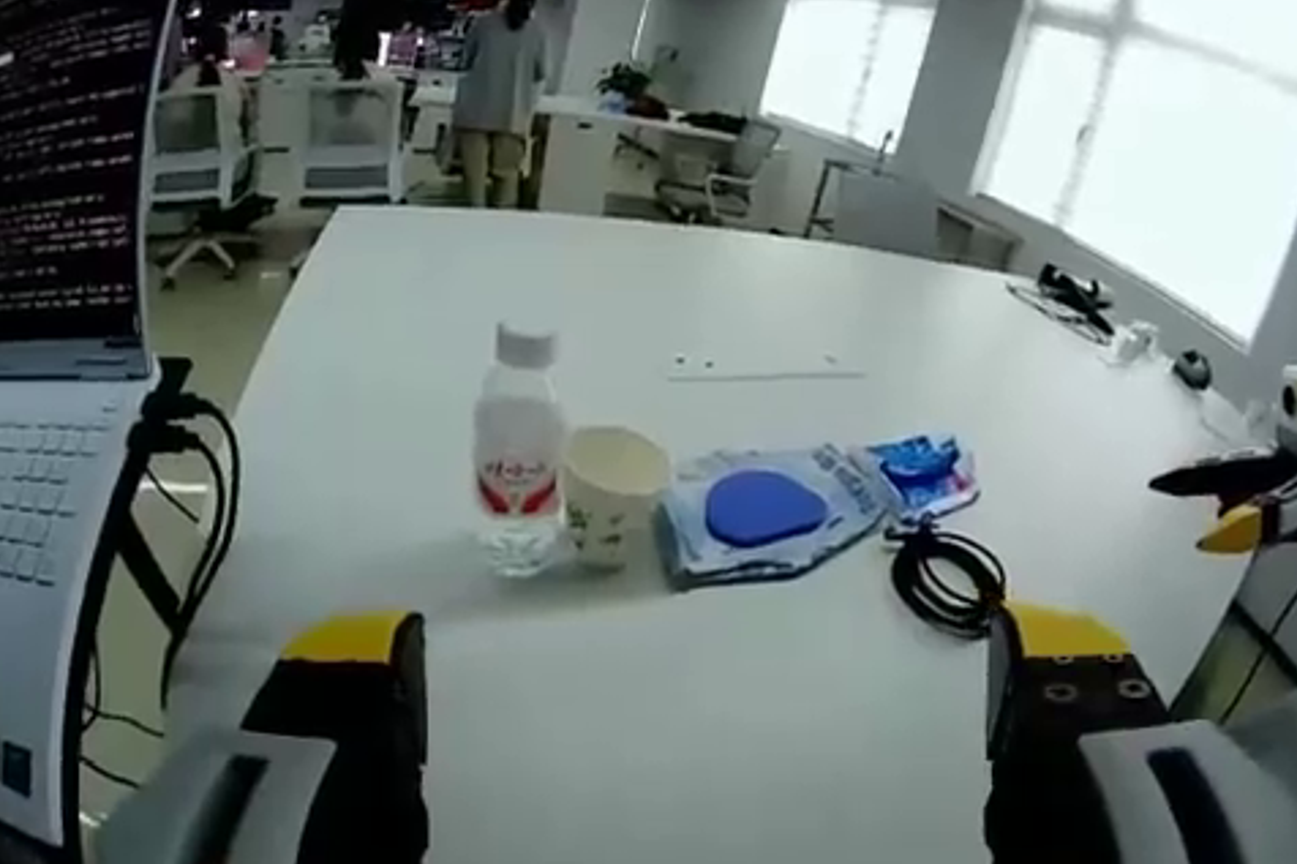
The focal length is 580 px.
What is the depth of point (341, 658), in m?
0.076
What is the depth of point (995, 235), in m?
2.464
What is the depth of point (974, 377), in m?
0.854
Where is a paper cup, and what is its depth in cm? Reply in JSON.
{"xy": [614, 467], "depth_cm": 35.4}
